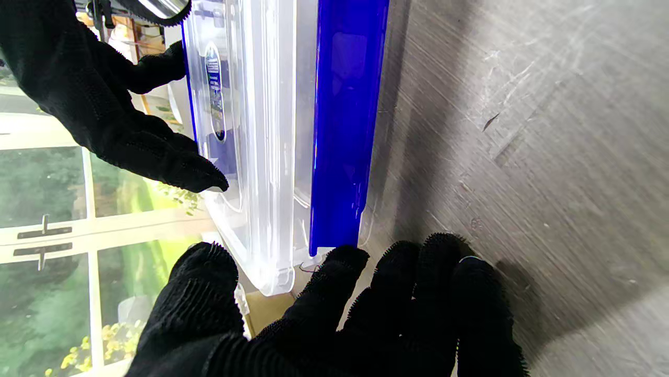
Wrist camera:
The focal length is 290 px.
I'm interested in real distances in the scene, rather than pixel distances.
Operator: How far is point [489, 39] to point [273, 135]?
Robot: Roughly 8.5 centimetres.
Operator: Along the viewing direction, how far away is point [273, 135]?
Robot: Estimated at 11.2 centimetres.
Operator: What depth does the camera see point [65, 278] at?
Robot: It's about 43.4 centimetres away.
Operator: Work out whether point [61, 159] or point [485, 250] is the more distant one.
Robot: point [61, 159]
